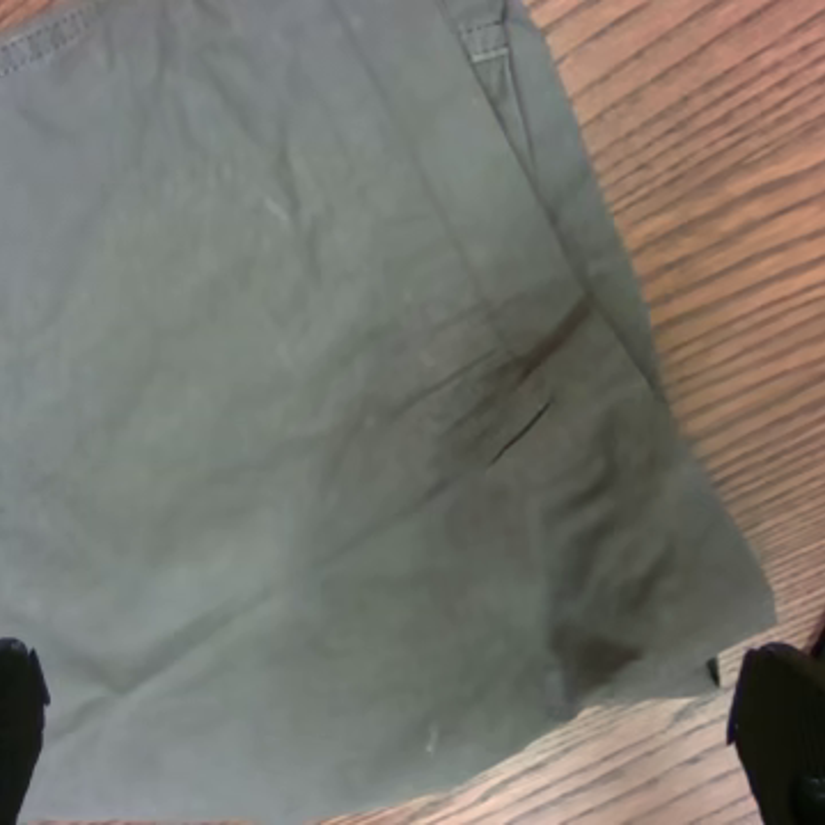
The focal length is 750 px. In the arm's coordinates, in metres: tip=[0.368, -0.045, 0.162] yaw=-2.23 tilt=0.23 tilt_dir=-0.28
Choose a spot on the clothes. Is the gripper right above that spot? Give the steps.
Clothes: at (168, 393)
Going straight down, the gripper lands at: (433, 410)
Gap right in the image ≈ -0.097 m
Gap up in the image ≈ 0.003 m
Image right, in the arm's axes = (cos(yaw), sin(yaw)) = (cos(-2.23), sin(-2.23)) = (-0.612, -0.790)
Image up, in the arm's axes = (-sin(yaw), cos(yaw)) = (0.790, -0.612)
Move = gap right × image right + gap up × image up = -0.097 × (-0.612, -0.790) + 0.003 × (0.790, -0.612) = (0.062, 0.075) m
Target = tip + move = (0.368, -0.045) + (0.062, 0.075) = (0.430, 0.030) m
Distance to move = √(0.062² + 0.075²) = 0.097 m
Lined up (within 0.02 m)? 0.097 ≥ 0.02, so no
